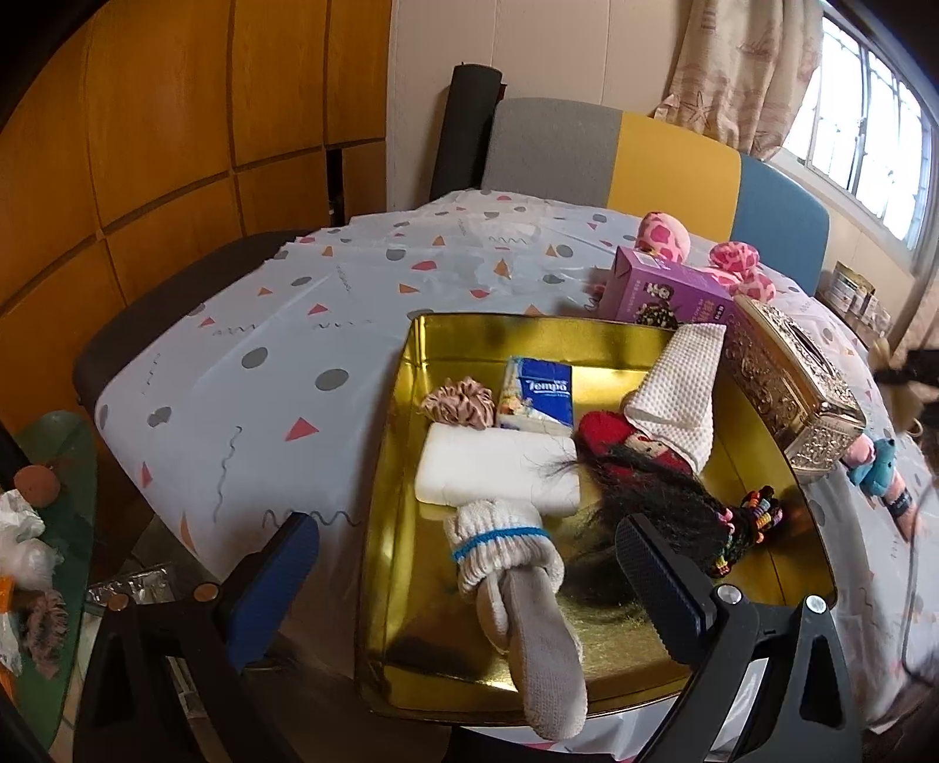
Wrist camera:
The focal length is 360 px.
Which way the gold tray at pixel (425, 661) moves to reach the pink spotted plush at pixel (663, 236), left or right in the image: right.
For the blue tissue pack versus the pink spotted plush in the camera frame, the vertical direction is down.
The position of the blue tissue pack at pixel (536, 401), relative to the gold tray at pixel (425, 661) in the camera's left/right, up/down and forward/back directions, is 68 millimeters right, 134 millimeters up and 94 millimeters forward.
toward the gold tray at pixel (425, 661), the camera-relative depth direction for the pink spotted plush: closer
